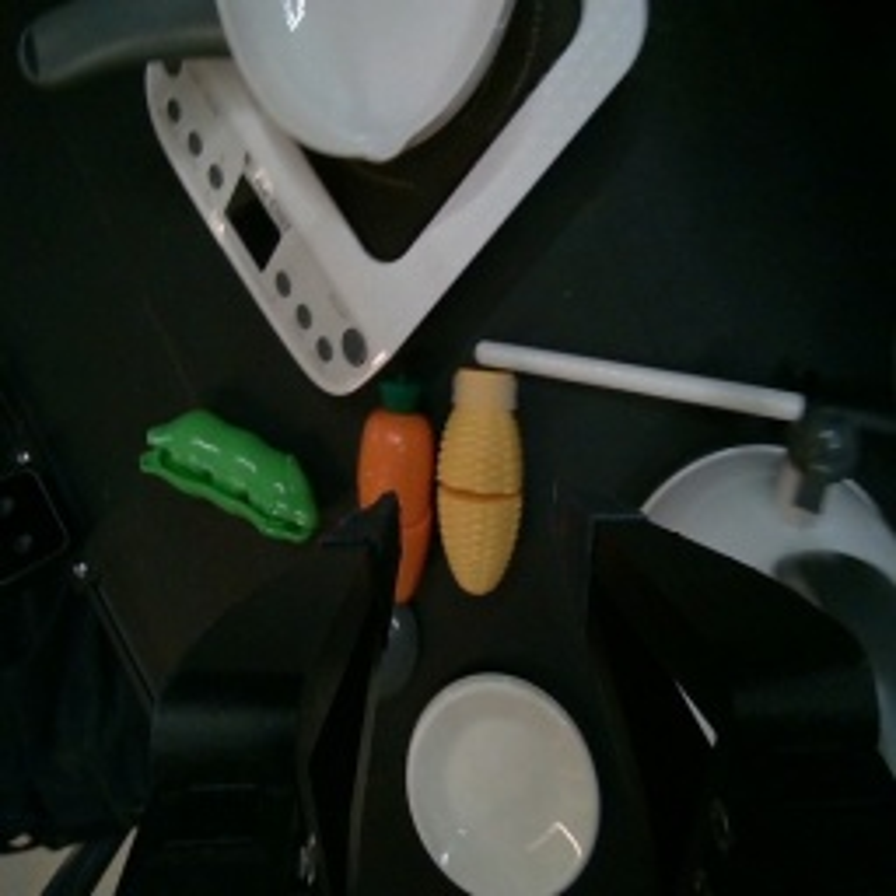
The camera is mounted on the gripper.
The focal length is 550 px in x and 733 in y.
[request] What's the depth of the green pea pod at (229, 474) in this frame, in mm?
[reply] 291 mm
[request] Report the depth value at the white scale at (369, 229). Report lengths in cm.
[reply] 26.7 cm
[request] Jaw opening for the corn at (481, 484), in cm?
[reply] 3.9 cm
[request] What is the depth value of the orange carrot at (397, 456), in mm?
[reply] 259 mm
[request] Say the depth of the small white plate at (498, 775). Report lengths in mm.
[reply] 303 mm
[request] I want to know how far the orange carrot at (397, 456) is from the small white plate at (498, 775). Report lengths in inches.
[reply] 5.9 in
